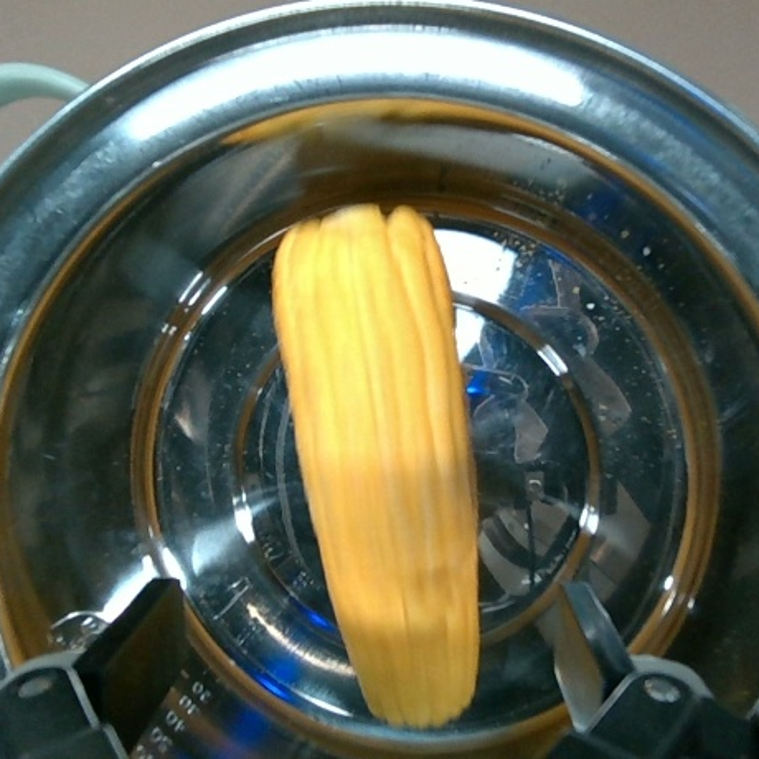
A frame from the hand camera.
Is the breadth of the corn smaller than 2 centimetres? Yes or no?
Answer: no
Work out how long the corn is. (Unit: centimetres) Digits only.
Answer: 14.4
